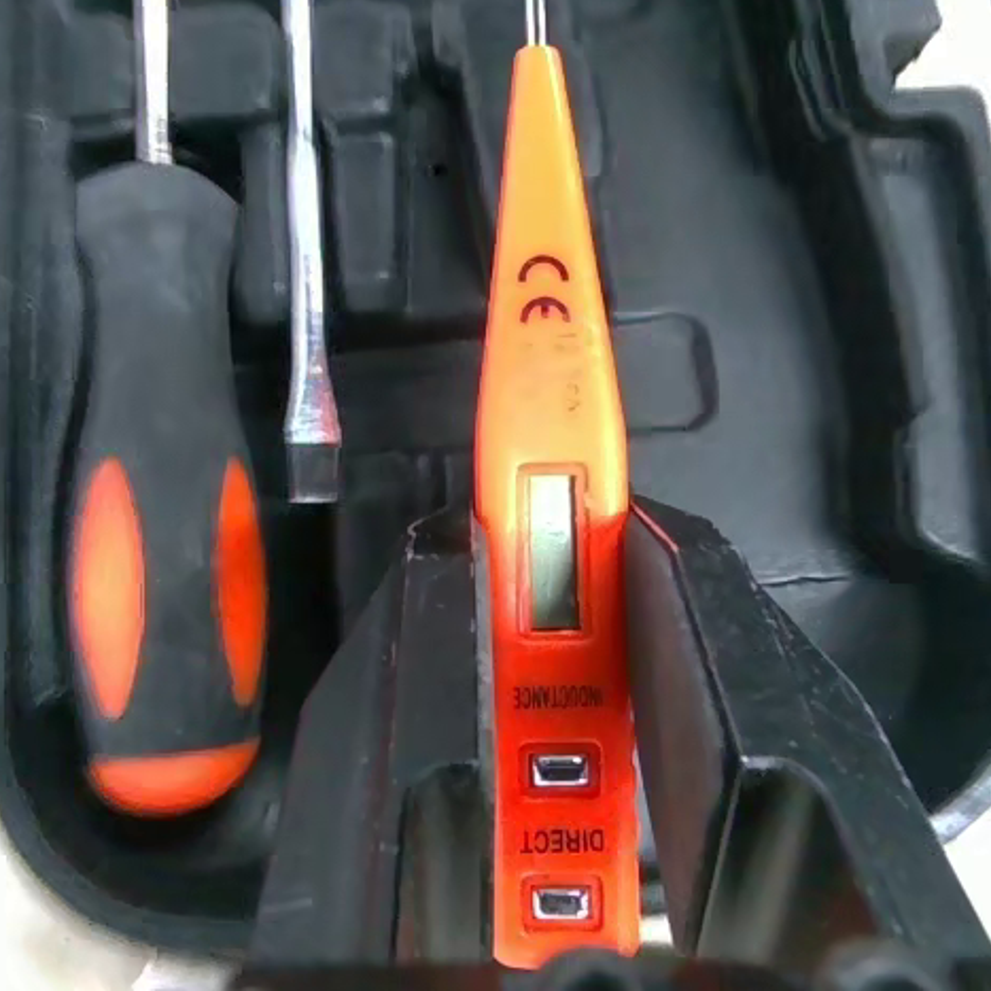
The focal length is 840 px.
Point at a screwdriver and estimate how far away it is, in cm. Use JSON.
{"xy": [162, 607], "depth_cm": 10.5}
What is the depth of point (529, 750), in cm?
8.7
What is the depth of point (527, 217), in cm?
9.3
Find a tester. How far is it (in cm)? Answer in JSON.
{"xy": [533, 503], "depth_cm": 8.8}
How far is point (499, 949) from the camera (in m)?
0.088
